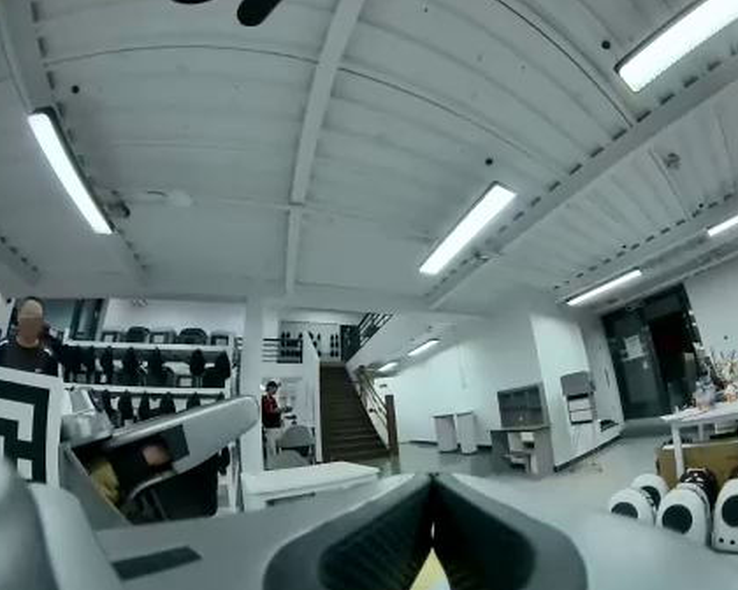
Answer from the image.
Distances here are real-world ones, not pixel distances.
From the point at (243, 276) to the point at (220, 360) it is 4 ft.
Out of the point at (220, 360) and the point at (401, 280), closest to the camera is the point at (220, 360).
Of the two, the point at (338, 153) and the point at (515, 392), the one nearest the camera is the point at (338, 153).
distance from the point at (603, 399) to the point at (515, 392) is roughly 6 ft
